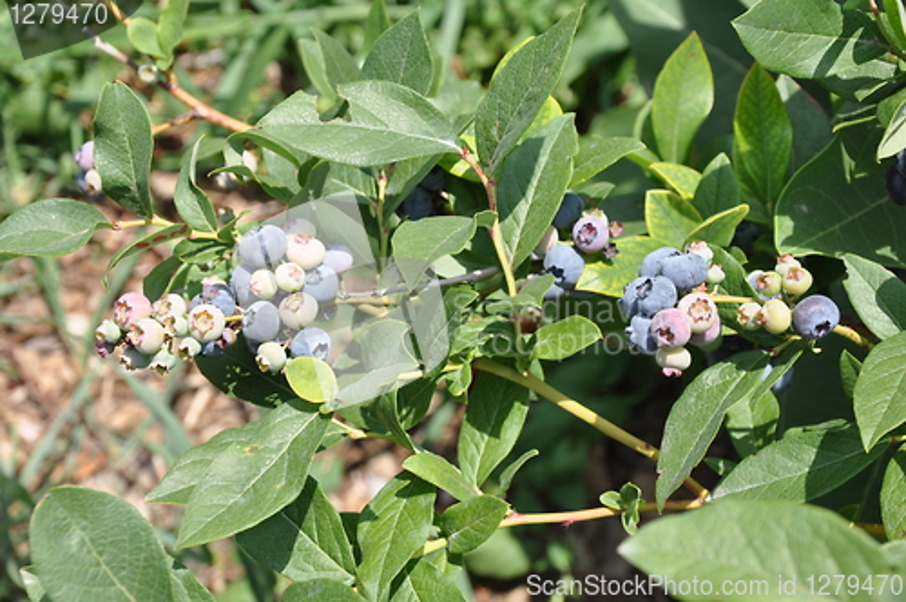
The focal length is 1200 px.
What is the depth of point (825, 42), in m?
0.334
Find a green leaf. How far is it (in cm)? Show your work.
Position in the image: (374, 127)
Endpoints: (234, 135), (448, 122)
Apparent size = sqrt((448 - 234)**2 + (135 - 122)**2) = 214 px
True size ~ 5.7 cm
Depth = focal length * true size / apparent size = 1200 * 5.7 / 214 = 32.0 cm
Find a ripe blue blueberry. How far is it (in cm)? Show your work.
Position in the image: (647, 296)
Endpoints: (622, 305), (674, 287)
Apparent size = sqrt((674 - 622)**2 + (305 - 287)**2) = 55 px
True size ~ 1.5 cm
Depth = focal length * true size / apparent size = 1200 * 1.5 / 55 = 32.7 cm
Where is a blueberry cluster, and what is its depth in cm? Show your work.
Position in the image: (245, 305)
Endpoints: (100, 352), (352, 263)
Apparent size = sqrt((352 - 100)**2 + (352 - 263)**2) = 267 px
True size ~ 7.1 cm
Depth = focal length * true size / apparent size = 1200 * 7.1 / 267 = 31.9 cm
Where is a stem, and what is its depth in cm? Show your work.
Position in the image: (582, 414)
Endpoints: (479, 358), (709, 492)
Apparent size = sqrt((709 - 479)**2 + (492 - 358)**2) = 266 px
True size ~ 7.9 cm
Depth = focal length * true size / apparent size = 1200 * 7.9 / 266 = 35.6 cm
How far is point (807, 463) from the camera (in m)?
0.330
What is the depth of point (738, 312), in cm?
31.8
